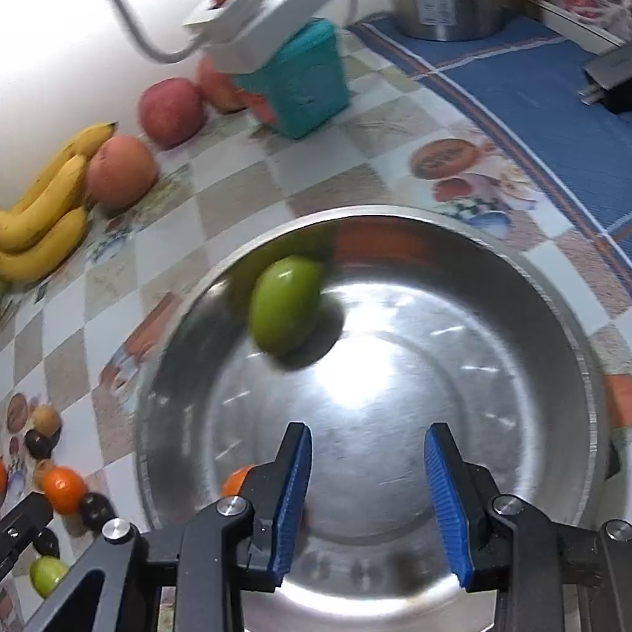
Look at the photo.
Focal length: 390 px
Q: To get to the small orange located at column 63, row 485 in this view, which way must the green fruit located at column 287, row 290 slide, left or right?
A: Left.
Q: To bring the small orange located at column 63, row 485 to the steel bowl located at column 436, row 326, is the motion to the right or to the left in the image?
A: Right.
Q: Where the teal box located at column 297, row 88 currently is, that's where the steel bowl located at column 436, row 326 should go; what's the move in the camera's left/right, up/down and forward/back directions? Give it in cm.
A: 9.0 centimetres to the left, then 18.4 centimetres up, then 4.3 centimetres forward.
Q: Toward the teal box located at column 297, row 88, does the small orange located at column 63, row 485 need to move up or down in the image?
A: Up.
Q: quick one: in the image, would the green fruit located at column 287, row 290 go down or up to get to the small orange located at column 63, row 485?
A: Down.
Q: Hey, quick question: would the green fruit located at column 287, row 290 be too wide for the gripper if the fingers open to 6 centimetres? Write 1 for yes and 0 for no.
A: 0
